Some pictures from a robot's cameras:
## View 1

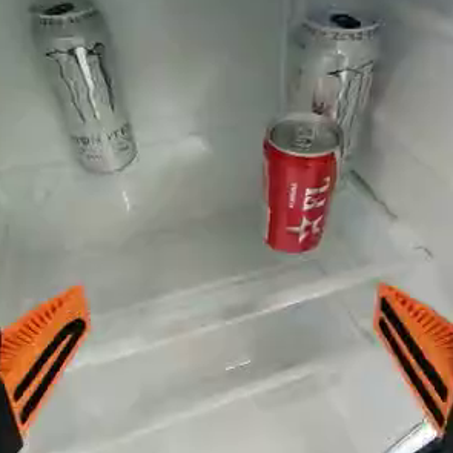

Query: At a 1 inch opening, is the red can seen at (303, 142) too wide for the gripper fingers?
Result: yes
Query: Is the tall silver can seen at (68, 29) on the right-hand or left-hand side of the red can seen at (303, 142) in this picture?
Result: left
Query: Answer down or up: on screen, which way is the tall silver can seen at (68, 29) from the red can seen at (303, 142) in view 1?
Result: up
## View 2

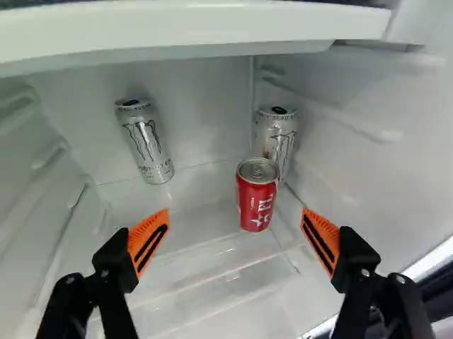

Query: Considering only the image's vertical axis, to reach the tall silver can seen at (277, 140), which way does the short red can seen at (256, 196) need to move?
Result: up
